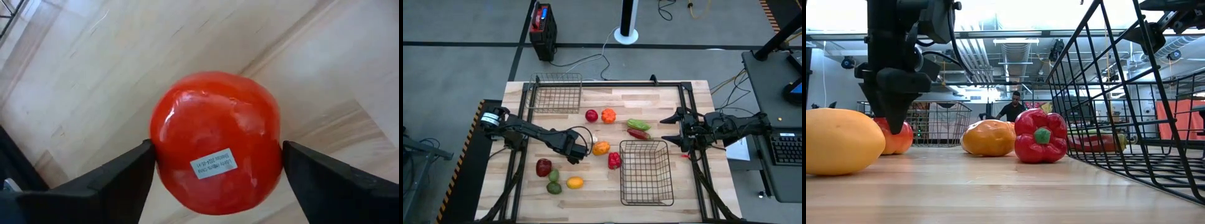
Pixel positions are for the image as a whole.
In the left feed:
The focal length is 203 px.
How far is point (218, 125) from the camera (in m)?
0.090
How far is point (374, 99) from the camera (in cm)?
12.4
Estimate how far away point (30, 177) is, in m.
0.209
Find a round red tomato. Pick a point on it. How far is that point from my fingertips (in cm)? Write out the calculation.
Where the fingertips would meet: at (219, 149), depth ≈ 11.0 cm
Round red tomato: at (218, 124), depth ≈ 9.0 cm
Ahead = object depth − fingertip depth = 9.0 − 11.0 = -2.0 cm
Right of the fingertips ≈ -0.3 cm
Down from the fingertips ≈ -1.4 cm
Straight-line distance = √(ahead² + right² + down²) = √((-2.0)² + (-0.3)² + (-1.4)²) = 2.5 cm
